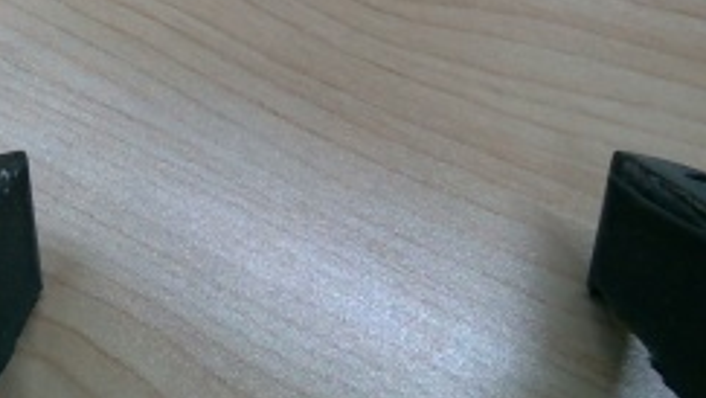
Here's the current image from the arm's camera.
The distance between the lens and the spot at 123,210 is 103 millimetres.
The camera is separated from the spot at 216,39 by 118 millimetres.
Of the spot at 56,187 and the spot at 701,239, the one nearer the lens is the spot at 701,239.
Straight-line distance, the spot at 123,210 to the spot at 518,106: 73 millimetres.
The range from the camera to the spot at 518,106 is 121 millimetres.
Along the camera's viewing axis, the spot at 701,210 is 76 millimetres out.
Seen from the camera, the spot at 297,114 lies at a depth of 114 millimetres.
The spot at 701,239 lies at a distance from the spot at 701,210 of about 3 millimetres.
